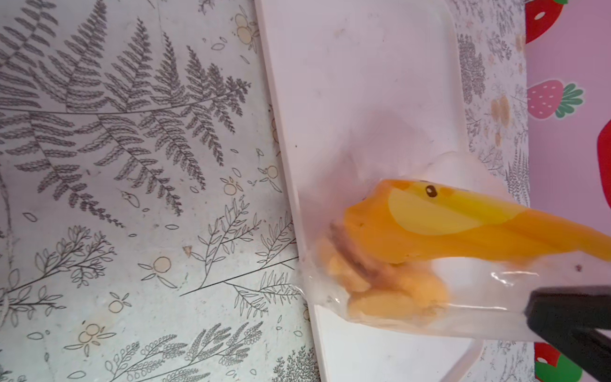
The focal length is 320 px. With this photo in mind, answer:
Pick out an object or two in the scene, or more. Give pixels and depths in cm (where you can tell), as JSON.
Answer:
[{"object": "bag", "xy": [441, 239]}, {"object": "tray", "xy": [368, 60], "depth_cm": 28.5}]

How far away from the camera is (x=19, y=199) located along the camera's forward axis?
0.125m

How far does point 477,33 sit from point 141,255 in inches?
19.25

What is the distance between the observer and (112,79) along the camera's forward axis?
154mm

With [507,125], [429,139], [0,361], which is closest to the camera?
[0,361]

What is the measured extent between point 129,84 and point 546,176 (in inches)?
28.26

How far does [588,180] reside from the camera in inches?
22.80

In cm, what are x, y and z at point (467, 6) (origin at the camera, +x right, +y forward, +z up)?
(20.5, 43.8, 21.7)

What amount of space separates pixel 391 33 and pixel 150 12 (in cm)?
21.8

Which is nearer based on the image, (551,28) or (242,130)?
(242,130)

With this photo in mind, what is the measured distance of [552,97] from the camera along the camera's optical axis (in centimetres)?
62.7

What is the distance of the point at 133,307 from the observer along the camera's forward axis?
14.6cm

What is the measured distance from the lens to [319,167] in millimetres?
233

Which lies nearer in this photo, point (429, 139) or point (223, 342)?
point (223, 342)

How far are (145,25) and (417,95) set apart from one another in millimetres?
254

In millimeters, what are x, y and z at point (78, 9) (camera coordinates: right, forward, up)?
(-103, 149, 76)

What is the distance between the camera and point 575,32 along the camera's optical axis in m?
0.611

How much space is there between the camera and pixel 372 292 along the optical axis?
17.7 cm
